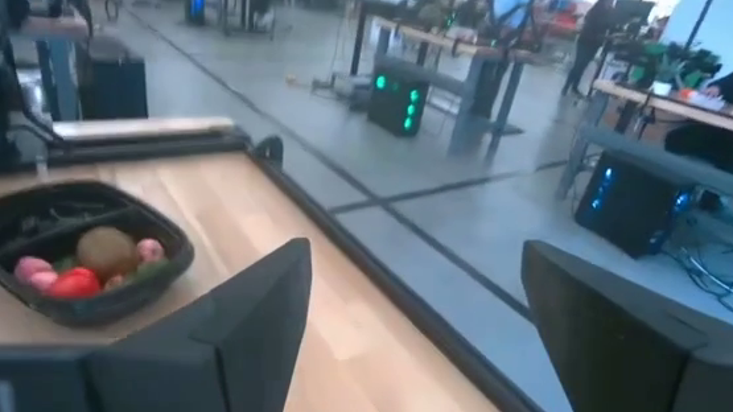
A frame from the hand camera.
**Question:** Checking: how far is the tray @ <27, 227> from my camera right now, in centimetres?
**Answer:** 46.4 centimetres.

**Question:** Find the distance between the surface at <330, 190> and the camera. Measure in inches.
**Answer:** 89.4 inches.

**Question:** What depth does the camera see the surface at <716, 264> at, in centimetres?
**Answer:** 219.0 centimetres.

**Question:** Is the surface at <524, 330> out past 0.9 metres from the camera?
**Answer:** Yep.

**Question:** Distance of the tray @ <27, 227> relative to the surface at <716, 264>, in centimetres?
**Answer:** 279.0 centimetres.

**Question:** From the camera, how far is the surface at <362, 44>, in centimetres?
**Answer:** 373.4 centimetres.

